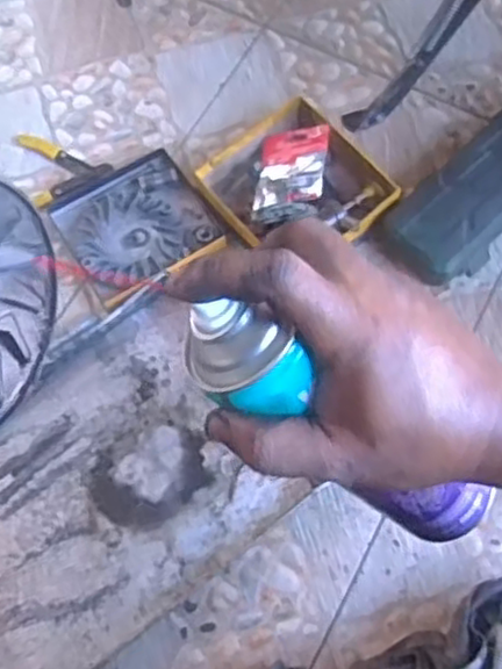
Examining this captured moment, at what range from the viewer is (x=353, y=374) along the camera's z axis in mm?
304

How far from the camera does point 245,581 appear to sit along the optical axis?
764 mm

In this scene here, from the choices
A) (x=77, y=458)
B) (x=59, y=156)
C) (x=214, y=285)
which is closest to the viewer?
(x=214, y=285)

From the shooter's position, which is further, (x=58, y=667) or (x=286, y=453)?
(x=58, y=667)

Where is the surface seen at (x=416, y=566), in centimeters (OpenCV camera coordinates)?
(16.1, 22.3, 75.6)

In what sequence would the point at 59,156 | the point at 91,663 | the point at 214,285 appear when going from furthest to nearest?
1. the point at 59,156
2. the point at 91,663
3. the point at 214,285

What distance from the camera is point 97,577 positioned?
773mm

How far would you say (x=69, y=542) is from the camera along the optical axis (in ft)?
2.593

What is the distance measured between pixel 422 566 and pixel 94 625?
0.313 m

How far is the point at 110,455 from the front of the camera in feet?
2.693

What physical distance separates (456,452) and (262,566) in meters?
0.500

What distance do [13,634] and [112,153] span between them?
536 mm

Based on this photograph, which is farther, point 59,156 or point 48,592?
point 59,156

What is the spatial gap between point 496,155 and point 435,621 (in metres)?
0.502

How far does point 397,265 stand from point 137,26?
46.9 cm

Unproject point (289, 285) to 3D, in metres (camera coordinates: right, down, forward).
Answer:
(0.015, -0.018, 0.287)

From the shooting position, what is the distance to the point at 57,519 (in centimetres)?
80.1

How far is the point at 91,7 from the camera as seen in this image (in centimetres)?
104.9

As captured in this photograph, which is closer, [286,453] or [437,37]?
[286,453]

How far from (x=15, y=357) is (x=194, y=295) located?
183mm

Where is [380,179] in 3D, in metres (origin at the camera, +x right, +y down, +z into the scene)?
(0.146, -0.172, 0.870)

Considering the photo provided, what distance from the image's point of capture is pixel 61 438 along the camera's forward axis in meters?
0.831

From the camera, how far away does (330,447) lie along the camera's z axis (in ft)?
1.019
